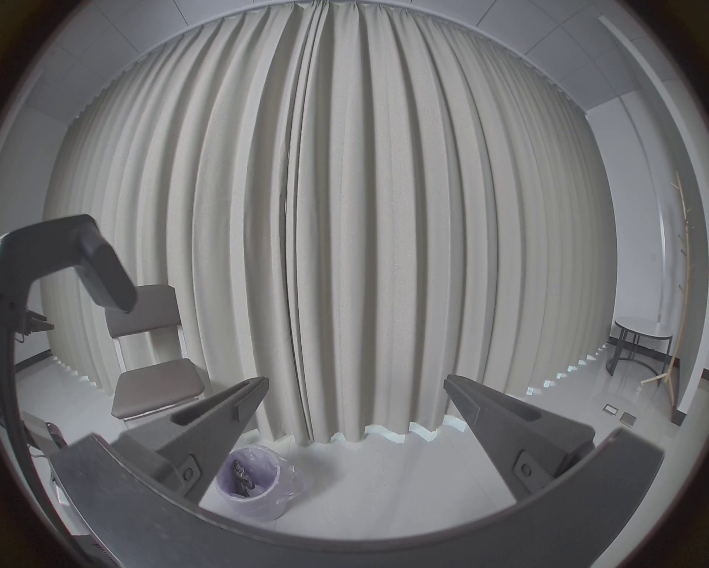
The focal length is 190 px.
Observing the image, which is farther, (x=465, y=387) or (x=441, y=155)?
(x=441, y=155)

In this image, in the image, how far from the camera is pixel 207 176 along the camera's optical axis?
1.989ft

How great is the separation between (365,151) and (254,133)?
0.458m

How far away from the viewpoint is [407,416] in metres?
0.784

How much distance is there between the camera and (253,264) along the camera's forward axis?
0.669 metres

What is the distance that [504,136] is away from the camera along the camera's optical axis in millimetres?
650

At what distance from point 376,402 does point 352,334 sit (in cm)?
40.2

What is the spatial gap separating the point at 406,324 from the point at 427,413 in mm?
487

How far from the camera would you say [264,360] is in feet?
2.379

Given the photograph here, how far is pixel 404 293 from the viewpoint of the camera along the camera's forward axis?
0.728m

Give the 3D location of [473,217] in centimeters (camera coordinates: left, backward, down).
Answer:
(-51.2, -71.0, -28.4)

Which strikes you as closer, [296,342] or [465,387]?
[465,387]

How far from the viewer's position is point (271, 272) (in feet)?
2.281

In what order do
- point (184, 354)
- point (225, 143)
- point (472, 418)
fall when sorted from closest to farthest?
point (472, 418) → point (225, 143) → point (184, 354)

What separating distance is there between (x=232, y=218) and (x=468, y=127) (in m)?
1.128

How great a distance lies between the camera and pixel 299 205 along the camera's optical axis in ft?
2.095

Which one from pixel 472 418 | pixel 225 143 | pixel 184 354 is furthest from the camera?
pixel 184 354

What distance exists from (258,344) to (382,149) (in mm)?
941

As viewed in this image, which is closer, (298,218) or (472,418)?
(472,418)

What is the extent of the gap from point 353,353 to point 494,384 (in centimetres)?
80.7

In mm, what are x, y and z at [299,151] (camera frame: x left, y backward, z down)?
(205, -615, -501)

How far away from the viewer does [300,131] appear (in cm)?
60.5

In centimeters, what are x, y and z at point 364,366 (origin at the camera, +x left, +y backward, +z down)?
(-4.4, -76.4, 34.0)
